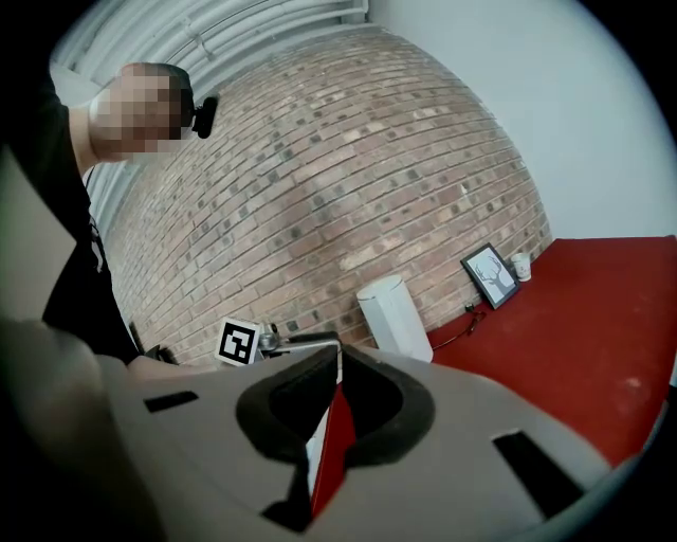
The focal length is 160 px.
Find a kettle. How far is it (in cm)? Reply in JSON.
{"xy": [394, 318], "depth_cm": 36.0}
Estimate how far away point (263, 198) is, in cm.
53.4
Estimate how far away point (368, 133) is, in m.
0.488
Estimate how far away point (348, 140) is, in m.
0.496
